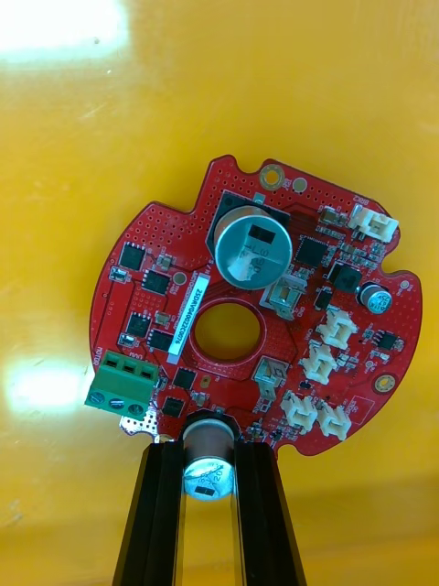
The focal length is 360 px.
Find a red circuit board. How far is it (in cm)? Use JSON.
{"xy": [233, 389], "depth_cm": 10.7}
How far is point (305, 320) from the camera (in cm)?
10.0
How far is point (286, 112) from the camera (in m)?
0.087
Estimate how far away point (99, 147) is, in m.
0.086
